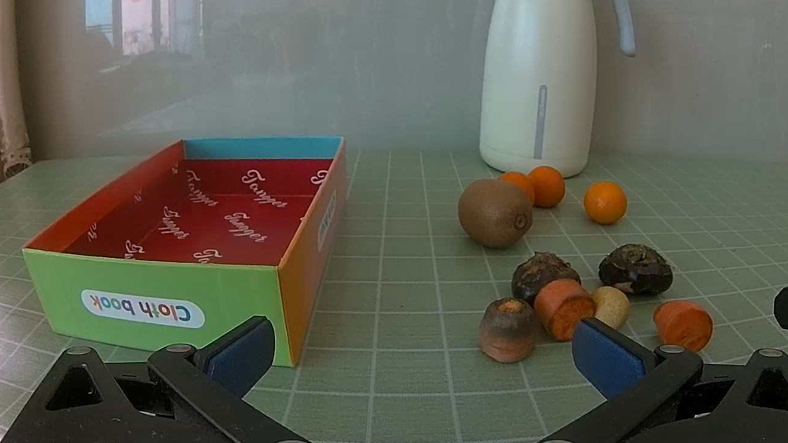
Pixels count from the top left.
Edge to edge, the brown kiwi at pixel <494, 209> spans 6 cm.
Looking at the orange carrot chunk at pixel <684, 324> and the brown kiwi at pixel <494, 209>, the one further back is the brown kiwi.
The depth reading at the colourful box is 34 cm.
